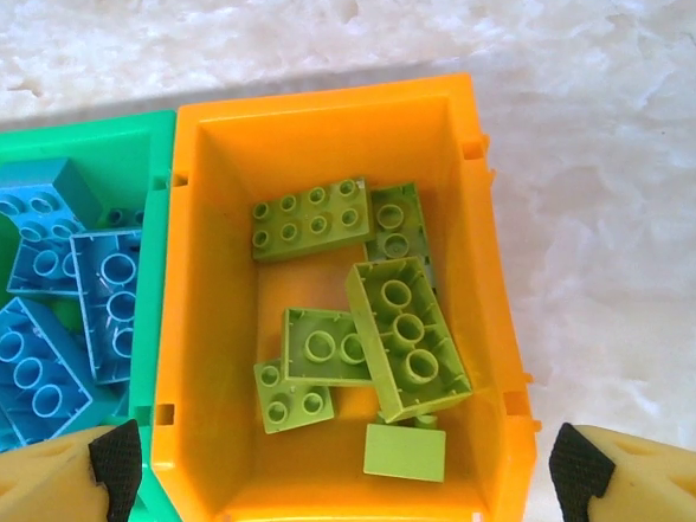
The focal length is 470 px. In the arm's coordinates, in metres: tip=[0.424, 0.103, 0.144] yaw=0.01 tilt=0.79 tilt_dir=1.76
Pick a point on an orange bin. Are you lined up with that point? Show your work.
Orange bin: pixel (247, 488)
Where the gripper would land if it went straight down: (386, 438)
Error right in the picture ≈ -0.061 m
Error up in the picture ≈ -0.020 m
Picture right, in the arm's axes = (cos(yaw), sin(yaw)) = (cos(0.01), sin(0.01)) = (1.000, 0.010)
Picture up, in the arm's axes = (-sin(yaw), cos(yaw)) = (-0.010, 1.000)
Move = error right × picture right + error up × picture up = -0.061 × (1.000, 0.010) + (-0.020) × (-0.010, 1.000) = (-0.061, -0.021) m
Goal = tip + move = (0.424, 0.103) + (-0.061, -0.021) = (0.363, 0.082) m
Distance to move = √((-0.061)² + (-0.021)²) = 0.065 m
Lined up (within 0.02 m)? 0.065 ≥ 0.02, so no
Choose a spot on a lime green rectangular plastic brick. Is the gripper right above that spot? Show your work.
Lime green rectangular plastic brick: pixel (418, 374)
Where the gripper would land if it went straight down: (386, 438)
Error right in the picture ≈ 0.014 m
Error up in the picture ≈ 0.025 m
Picture right, in the arm's axes = (cos(yaw), sin(yaw)) = (cos(0.01), sin(0.01)) = (1.000, 0.010)
Picture up, in the arm's axes = (-sin(yaw), cos(yaw)) = (-0.010, 1.000)
Move = error right × picture right + error up × picture up = 0.014 × (1.000, 0.010) + 0.025 × (-0.010, 1.000) = (0.014, 0.025) m
Goal = tip + move = (0.424, 0.103) + (0.014, 0.025) = (0.438, 0.128) m
Distance to move = √(0.014² + 0.025²) = 0.029 m
Lined up (within 0.02 m)? 0.029 ≥ 0.02, so no
